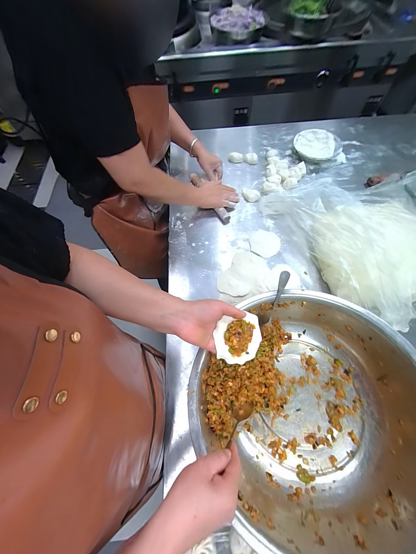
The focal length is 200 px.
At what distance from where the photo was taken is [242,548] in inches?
12.58

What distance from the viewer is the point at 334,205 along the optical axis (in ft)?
1.912

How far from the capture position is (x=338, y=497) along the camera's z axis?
0.315m

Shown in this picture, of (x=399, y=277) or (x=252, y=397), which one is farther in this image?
(x=399, y=277)

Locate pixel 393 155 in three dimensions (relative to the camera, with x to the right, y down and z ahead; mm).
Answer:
(719, -471, 778)

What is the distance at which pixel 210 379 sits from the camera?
0.397m

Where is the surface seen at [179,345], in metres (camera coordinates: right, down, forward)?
(-0.069, 0.168, 0.490)

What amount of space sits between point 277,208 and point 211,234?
23.4 cm

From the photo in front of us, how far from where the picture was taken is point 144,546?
0.206m

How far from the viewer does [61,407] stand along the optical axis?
0.523 ft

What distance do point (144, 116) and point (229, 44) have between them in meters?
1.487

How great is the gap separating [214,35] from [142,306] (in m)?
1.782

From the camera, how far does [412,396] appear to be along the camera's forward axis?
0.327m

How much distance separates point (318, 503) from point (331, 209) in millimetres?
638

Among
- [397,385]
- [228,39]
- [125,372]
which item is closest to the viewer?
[125,372]

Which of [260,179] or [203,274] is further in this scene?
[260,179]

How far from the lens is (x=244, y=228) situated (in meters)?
0.643

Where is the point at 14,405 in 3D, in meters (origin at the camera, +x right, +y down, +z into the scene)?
(-0.129, 0.086, 0.134)

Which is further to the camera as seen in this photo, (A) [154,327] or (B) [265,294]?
(B) [265,294]

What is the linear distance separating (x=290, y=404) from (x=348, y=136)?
1.067 meters

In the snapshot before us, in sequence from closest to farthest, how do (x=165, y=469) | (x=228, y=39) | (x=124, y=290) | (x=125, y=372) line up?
(x=125, y=372) → (x=124, y=290) → (x=165, y=469) → (x=228, y=39)

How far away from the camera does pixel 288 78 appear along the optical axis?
1.426m

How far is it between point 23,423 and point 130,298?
178 millimetres
